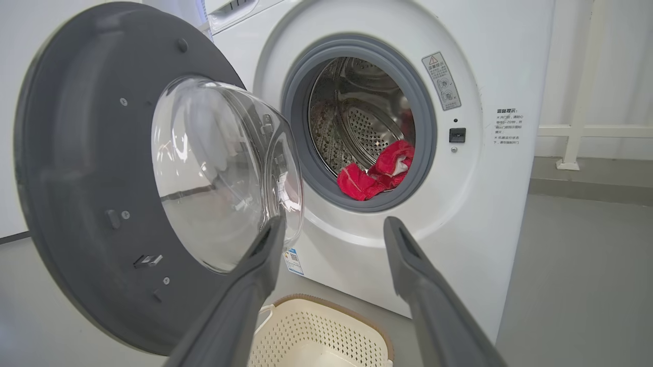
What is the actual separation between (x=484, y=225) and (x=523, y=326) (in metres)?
0.324

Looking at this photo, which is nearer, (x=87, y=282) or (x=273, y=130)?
(x=87, y=282)

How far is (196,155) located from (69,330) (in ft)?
2.877

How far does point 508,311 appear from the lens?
0.535 metres

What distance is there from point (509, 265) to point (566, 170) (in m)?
0.790

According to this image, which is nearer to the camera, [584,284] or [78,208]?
[78,208]

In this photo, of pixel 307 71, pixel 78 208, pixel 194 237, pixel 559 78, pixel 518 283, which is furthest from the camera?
pixel 559 78

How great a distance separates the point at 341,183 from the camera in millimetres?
577

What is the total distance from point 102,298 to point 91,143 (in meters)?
0.121

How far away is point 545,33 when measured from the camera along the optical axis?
25.0cm

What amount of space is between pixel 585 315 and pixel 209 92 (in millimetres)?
820

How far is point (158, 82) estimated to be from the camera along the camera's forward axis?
0.260 m

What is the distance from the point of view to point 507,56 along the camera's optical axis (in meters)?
0.276

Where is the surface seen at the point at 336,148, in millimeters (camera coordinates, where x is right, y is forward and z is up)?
(47, 788, 109)

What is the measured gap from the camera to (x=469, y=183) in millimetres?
371

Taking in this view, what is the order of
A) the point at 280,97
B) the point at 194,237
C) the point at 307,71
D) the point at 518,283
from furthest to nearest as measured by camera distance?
the point at 518,283 → the point at 280,97 → the point at 307,71 → the point at 194,237

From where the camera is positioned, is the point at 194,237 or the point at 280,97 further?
the point at 280,97

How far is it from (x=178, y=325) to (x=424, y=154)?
390mm

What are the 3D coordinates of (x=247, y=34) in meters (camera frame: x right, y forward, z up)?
(-0.142, 0.472, 0.285)

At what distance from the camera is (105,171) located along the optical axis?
0.199m

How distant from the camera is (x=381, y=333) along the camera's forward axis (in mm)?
427

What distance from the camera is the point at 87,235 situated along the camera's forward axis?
0.182 m

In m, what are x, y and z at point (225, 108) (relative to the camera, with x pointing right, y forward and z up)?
(-0.125, 0.325, 0.097)
